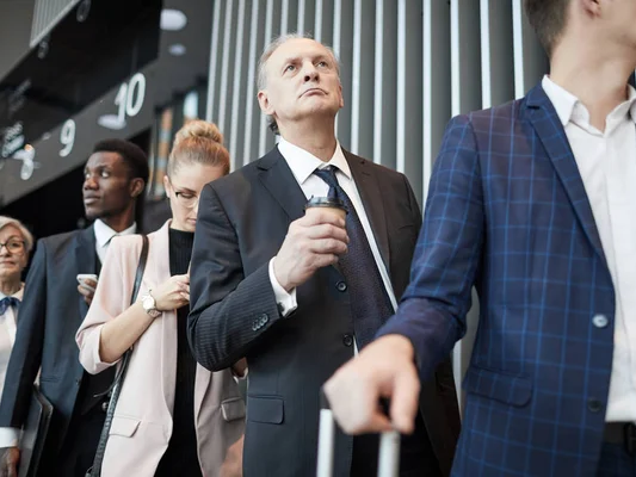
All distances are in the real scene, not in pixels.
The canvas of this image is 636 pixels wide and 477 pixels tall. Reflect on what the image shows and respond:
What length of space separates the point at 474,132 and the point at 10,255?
276 centimetres

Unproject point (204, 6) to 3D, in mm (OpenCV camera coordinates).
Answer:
(-715, -1463, 4400)

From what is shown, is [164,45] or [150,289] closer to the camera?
[150,289]

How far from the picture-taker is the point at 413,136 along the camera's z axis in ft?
8.83

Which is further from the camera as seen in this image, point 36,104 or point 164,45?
point 36,104

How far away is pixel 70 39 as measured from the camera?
5943 millimetres

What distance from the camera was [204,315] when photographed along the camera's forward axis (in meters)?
1.53

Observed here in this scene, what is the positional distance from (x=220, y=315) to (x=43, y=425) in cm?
119

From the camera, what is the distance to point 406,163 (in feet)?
8.73

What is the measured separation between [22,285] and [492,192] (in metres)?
2.91

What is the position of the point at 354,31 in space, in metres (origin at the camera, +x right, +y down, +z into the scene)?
(0.16, -0.91, 3.08)

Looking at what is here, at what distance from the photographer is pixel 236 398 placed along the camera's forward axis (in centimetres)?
205

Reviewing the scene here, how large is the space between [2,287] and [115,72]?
8.61 feet

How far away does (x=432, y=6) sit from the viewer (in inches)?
103

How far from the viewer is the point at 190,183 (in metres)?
2.20

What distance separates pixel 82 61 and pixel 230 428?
15.6 ft

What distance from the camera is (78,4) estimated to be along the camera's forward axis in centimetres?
584

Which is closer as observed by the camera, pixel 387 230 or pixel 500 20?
pixel 387 230

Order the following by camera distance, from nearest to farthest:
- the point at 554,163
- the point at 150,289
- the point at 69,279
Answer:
1. the point at 554,163
2. the point at 150,289
3. the point at 69,279

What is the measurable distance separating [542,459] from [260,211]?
2.87 ft

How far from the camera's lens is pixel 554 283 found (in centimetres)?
102

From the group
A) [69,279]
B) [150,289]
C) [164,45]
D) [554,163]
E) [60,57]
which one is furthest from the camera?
[60,57]

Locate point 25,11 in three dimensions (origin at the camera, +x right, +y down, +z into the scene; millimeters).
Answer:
(-2700, -2099, 6448)
